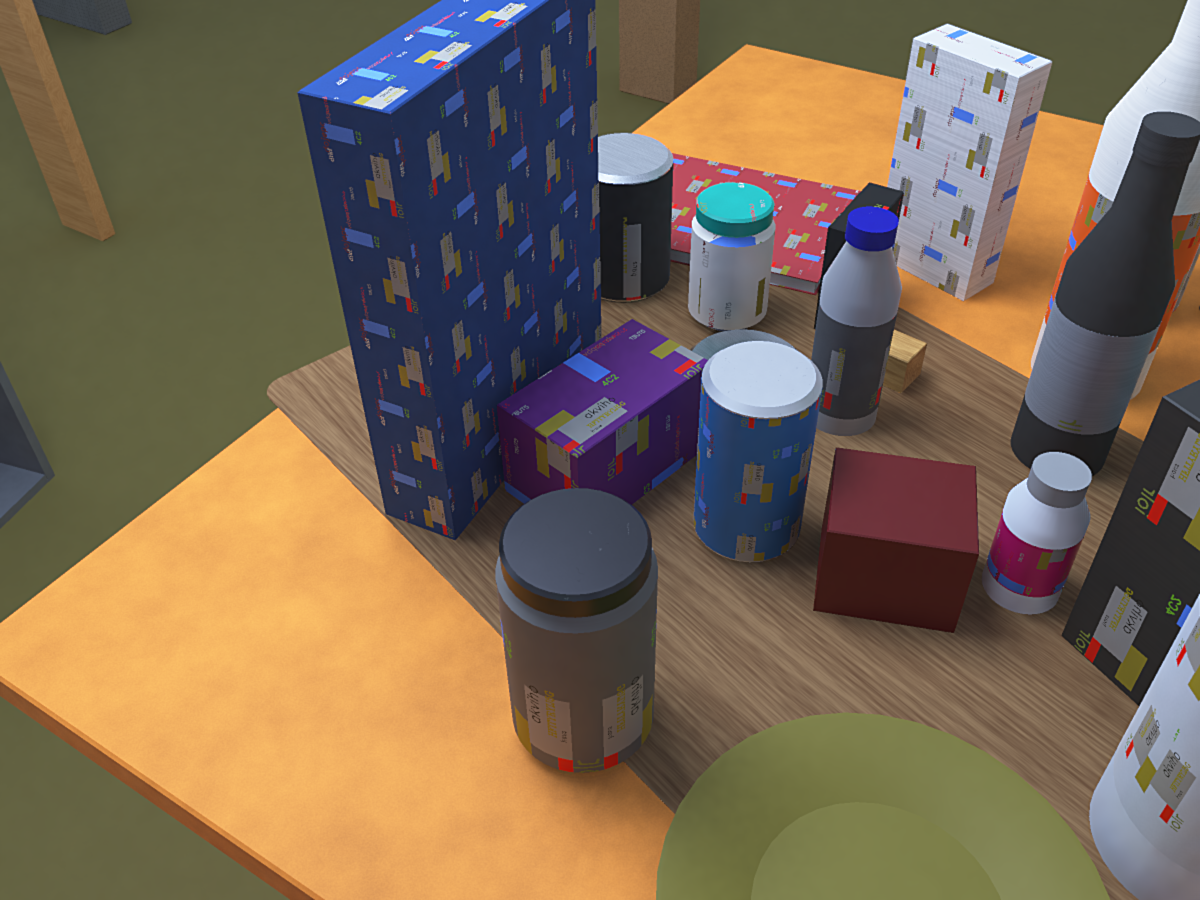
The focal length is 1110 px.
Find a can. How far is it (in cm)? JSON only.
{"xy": [755, 449], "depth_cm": 60.3}
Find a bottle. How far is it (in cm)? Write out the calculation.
Position in the image: (1109, 305)
Endpoints: (1063, 274), (1163, 313)
Apparent span = sqrt((1163 - 1063)^2 + (313 - 274)^2) = 107 px
Actual span: about 5.8 cm
Distance = focal length * actual span / apparent span = 1110 * 5.8 / 107 = 60.2 cm
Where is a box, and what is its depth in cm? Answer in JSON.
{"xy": [460, 231], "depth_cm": 58.1}
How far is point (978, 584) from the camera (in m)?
0.653
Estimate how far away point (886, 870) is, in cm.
52.1
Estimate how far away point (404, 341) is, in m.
0.589
